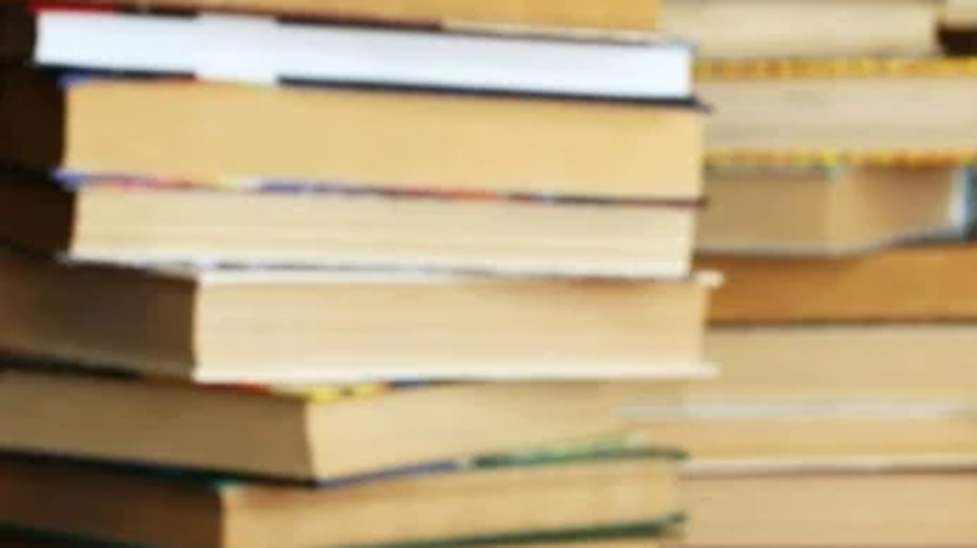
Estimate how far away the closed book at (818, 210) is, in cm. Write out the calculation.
Opposite edges: (700, 210), (968, 210)
Physical span: about 10.1 cm
Apparent span = 968 - 700 = 268 px
Focal length: about 4650 px
Distance from the camera = focal length * physical span / apparent span = 4650 * 10.1 / 268 = 175.2 cm
